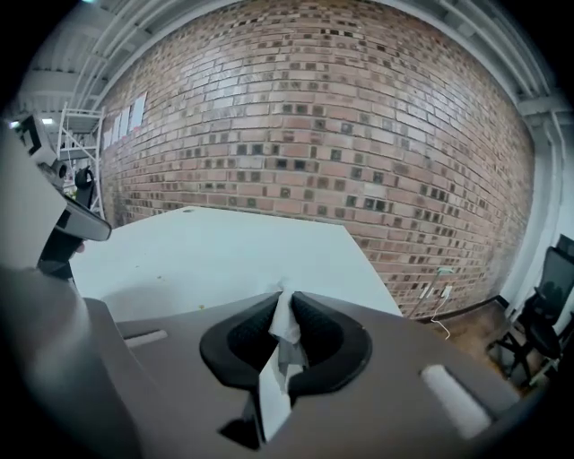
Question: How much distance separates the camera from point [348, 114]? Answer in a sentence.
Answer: Point [348, 114] appears at a camera distance of 43.7 cm.

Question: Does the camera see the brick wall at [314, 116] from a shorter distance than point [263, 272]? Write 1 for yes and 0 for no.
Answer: 0

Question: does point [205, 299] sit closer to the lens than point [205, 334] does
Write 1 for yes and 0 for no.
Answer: 0

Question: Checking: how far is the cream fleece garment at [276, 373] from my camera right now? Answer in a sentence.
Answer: I don't see any cream fleece garment in this image.

